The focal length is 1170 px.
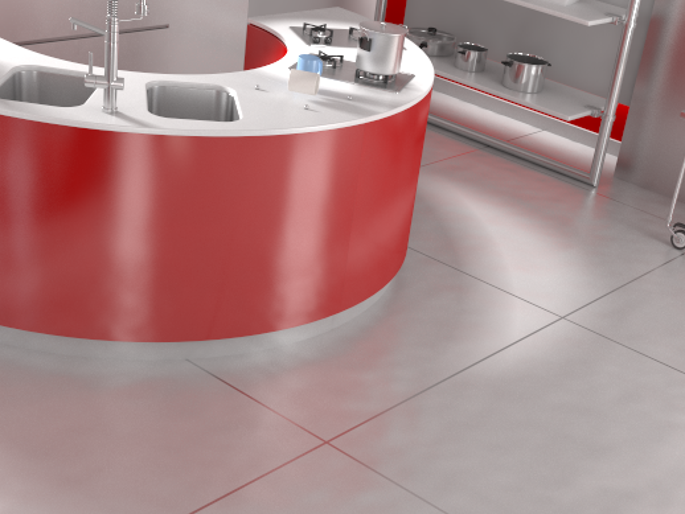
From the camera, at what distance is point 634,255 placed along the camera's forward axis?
5.66 metres

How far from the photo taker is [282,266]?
13.8ft

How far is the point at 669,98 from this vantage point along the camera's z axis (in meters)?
6.35

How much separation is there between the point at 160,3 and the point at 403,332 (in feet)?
9.10

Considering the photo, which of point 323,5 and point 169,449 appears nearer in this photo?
point 169,449

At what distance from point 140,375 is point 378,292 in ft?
3.84

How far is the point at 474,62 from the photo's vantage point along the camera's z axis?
676 cm

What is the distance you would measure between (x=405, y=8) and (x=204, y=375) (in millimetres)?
4335

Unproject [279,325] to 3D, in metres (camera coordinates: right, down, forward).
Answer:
(-0.23, 0.25, 4.33)

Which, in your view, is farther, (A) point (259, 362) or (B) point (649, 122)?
(B) point (649, 122)

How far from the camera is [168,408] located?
3945 mm

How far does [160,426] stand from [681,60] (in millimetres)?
3769

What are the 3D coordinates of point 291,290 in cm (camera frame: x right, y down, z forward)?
(-18, 12, 429)

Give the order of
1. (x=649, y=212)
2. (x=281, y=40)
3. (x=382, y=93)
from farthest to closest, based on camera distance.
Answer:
(x=649, y=212)
(x=281, y=40)
(x=382, y=93)

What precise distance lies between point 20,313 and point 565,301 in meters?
2.30

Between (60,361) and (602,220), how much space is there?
3064 millimetres

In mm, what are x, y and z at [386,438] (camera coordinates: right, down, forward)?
(150, 612, 3932)

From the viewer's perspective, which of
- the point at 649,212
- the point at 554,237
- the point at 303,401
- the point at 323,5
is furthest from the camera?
the point at 323,5

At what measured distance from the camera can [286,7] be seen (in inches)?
285

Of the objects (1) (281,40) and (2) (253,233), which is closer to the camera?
(2) (253,233)

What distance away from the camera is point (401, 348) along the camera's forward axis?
4.52m

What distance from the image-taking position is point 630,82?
21.5ft

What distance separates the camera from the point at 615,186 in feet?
21.5
